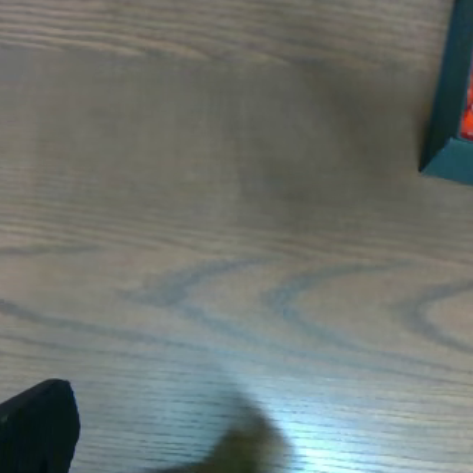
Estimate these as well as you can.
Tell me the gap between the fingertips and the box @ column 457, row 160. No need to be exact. 32 centimeters
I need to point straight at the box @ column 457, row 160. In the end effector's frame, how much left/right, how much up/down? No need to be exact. right by 13 centimeters, down by 3 centimeters
